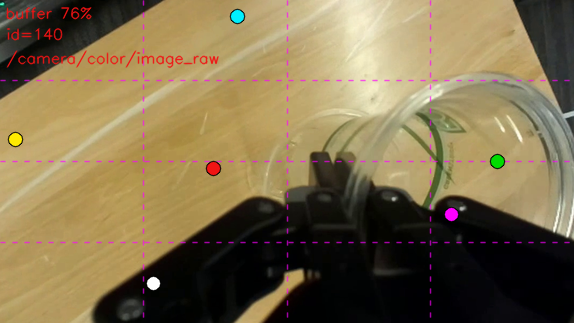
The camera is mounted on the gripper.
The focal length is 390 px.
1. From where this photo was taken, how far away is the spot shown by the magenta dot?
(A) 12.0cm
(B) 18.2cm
(A)
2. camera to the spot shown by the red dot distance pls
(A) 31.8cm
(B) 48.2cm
(A)
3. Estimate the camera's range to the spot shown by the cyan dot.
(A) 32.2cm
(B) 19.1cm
(A)
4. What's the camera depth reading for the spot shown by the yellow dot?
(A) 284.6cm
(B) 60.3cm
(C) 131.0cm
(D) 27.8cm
(D)
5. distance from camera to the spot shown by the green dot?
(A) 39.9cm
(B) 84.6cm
(A)
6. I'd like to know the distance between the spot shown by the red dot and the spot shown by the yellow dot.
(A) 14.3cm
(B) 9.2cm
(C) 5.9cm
(A)
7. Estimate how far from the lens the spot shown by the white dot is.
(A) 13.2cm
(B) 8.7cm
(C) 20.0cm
(B)
